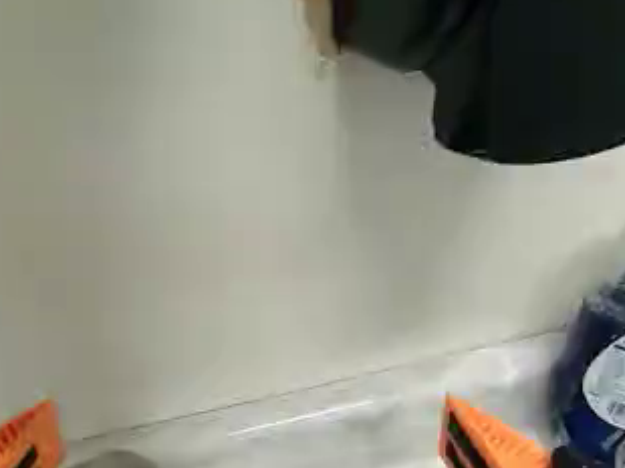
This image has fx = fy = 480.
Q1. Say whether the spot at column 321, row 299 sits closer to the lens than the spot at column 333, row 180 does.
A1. No

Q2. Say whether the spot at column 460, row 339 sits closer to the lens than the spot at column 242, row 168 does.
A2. No

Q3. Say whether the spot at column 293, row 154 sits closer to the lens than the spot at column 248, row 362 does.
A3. Yes

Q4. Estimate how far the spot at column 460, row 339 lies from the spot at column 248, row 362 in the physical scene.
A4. 173 mm

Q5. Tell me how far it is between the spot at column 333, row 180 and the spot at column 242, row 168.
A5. 54 mm

